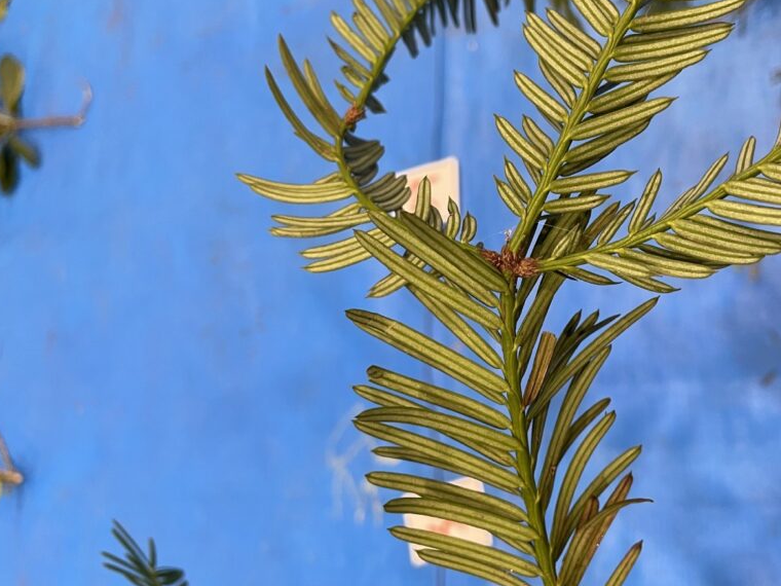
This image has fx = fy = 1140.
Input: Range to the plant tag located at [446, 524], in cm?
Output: 56.9 centimeters.
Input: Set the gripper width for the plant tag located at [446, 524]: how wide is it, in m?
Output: 0.046 meters.
